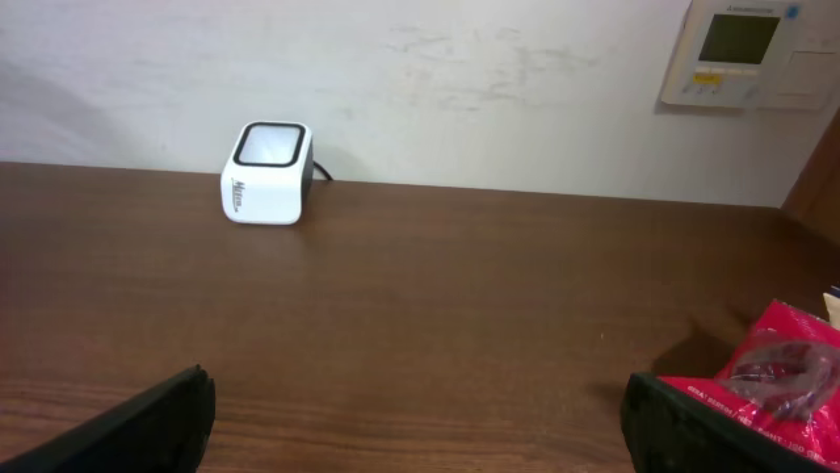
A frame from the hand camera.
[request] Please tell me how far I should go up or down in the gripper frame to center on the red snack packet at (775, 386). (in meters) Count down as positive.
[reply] 0.105
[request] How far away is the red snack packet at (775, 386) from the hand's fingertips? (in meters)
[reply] 0.253
